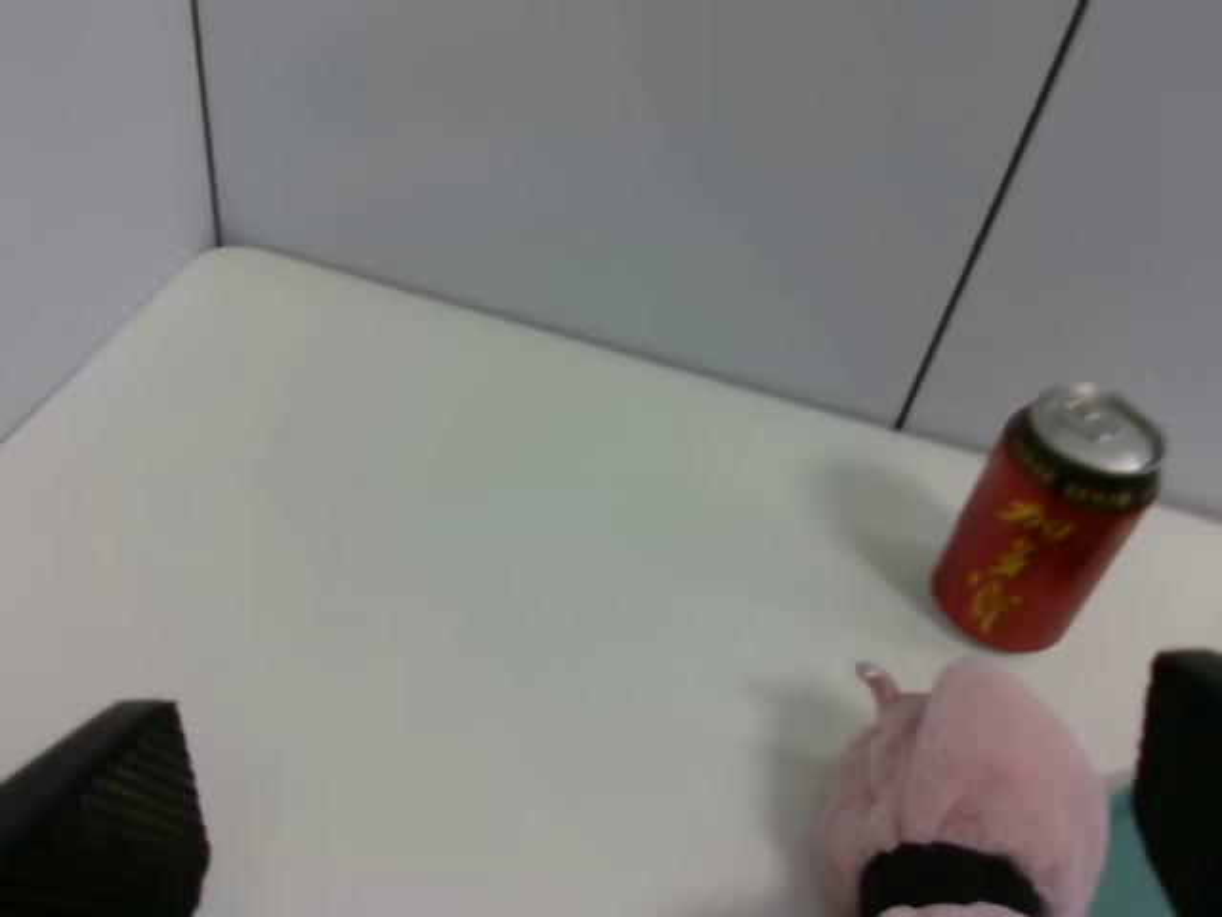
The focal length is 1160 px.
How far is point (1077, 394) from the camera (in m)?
0.494
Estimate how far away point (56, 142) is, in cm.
54.0
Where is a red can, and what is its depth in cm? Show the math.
Position in the image: (1045, 518)
Endpoints: (963, 634), (1123, 398)
Size in pixels = √((1123 − 963)² + (634 − 398)²) = 285 px
Real size ≈ 12.2 cm
Distance from the camera = focal length × real size ÷ size in pixels = 1160 × 12.2 ÷ 285 = 49.7 cm
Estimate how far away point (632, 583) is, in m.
0.513
